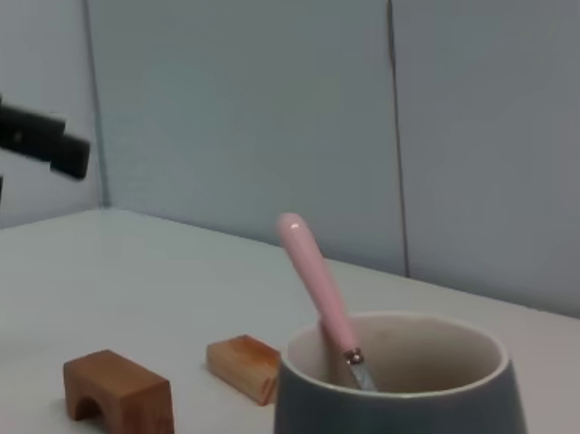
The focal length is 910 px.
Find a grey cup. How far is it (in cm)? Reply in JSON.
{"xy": [447, 398], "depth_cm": 28.3}
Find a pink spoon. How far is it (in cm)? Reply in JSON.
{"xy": [323, 300], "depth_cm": 34.3}
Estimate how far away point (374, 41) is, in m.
0.672
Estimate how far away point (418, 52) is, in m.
0.641
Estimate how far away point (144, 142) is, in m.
0.938
